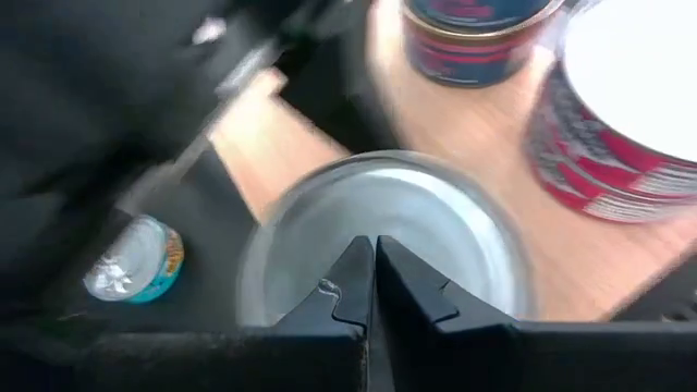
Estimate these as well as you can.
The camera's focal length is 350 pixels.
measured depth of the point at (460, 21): 16.1 centimetres
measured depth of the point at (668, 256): 15.1 centimetres
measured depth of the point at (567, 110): 13.1 centimetres
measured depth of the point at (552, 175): 15.9 centimetres
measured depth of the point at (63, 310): 8.1 centimetres
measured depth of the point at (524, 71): 20.1 centimetres
